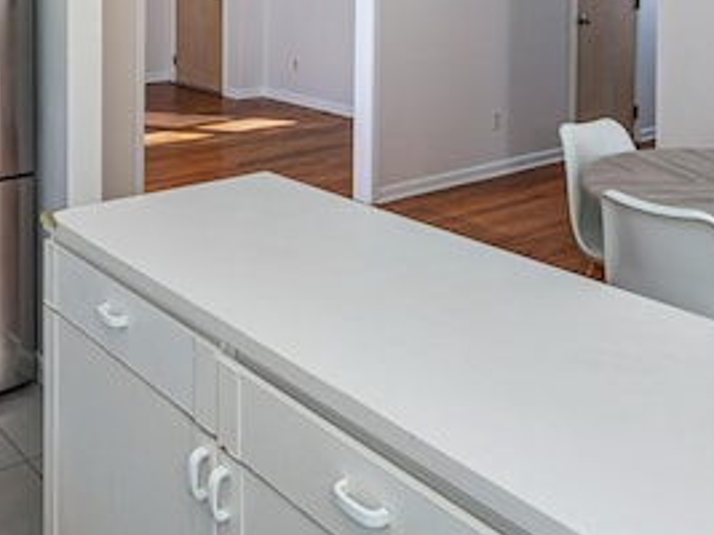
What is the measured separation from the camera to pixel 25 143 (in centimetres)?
273

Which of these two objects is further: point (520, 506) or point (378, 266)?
point (378, 266)

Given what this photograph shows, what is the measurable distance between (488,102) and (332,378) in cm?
495

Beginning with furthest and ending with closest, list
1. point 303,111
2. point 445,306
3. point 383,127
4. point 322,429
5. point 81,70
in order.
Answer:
point 303,111, point 383,127, point 81,70, point 445,306, point 322,429

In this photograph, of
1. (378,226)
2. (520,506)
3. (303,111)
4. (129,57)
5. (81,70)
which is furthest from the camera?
(303,111)

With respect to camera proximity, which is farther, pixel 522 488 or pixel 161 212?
pixel 161 212

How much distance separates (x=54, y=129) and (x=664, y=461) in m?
2.24

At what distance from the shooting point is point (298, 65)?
8.21 metres

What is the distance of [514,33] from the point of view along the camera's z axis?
233 inches

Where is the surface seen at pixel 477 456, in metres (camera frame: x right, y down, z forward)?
(0.11, 0.18, 0.97)

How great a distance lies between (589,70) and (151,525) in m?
5.67

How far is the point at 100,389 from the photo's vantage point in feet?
5.09

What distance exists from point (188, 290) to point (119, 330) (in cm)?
20

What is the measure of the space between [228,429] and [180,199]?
2.42 feet

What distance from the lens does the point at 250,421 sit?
1217 millimetres

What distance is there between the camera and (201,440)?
1.32m

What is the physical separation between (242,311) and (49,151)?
176cm

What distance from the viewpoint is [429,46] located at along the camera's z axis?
5388 millimetres

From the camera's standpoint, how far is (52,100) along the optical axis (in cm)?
276

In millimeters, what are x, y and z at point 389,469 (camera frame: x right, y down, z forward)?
(27, 207, 1029)

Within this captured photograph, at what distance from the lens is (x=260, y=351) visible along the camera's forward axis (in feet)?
3.94

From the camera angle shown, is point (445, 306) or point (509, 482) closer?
point (509, 482)

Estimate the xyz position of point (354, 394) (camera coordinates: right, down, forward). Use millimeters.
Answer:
(-8, 139, 1082)
